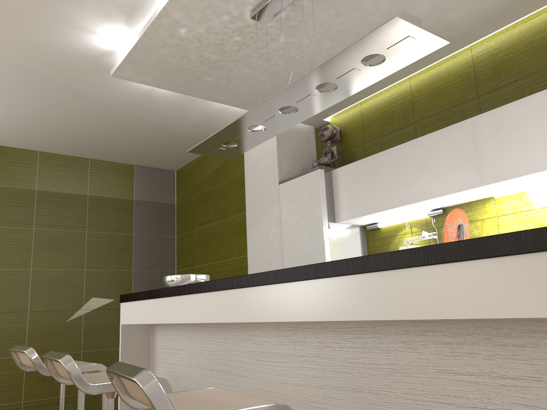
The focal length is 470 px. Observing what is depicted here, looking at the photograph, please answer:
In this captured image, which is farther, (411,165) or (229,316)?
(411,165)

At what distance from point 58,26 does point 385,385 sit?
2754 millimetres

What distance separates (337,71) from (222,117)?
246 cm

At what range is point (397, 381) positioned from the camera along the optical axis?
1.57 m

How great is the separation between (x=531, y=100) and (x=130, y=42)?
247cm

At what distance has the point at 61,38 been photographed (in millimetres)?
3045

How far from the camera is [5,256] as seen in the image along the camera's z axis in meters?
4.66

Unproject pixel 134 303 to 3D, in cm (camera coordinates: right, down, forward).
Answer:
(-89, 63, 302)

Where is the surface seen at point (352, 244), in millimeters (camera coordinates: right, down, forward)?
(631, 319, 3792)

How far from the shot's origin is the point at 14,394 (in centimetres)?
447

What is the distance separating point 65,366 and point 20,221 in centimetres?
355

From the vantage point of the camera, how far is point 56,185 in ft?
16.7

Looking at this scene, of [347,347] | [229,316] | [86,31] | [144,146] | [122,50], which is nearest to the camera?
[347,347]

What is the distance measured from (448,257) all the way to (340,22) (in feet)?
6.75

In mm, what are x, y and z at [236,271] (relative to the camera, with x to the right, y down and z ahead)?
(-360, 644, 4589)

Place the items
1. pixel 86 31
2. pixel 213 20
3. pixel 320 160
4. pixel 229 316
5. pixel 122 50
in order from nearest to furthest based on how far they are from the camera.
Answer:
pixel 229 316
pixel 213 20
pixel 86 31
pixel 122 50
pixel 320 160

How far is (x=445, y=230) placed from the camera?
1714mm

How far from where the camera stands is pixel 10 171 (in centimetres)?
484

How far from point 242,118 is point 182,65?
1.03m

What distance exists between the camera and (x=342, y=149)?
423 cm

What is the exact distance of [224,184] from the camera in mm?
4942

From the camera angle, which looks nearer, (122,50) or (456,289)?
(456,289)

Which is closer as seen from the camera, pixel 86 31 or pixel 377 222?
pixel 86 31
